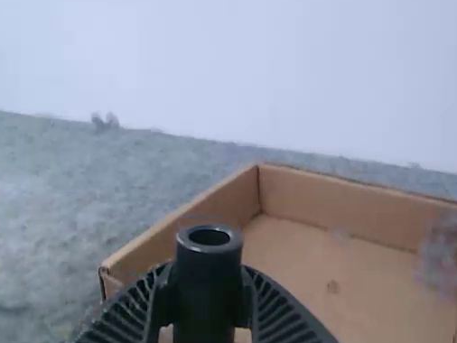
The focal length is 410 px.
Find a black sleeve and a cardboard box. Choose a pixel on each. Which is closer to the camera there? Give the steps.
Black sleeve: pixel (206, 302), depth ~ 10.9 cm
Cardboard box: pixel (359, 209), depth ~ 27.0 cm
Depths: 10.9 < 27.0
Closer: black sleeve
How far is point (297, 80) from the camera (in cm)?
40.9
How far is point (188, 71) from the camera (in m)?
0.45
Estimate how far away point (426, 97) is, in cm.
37.2
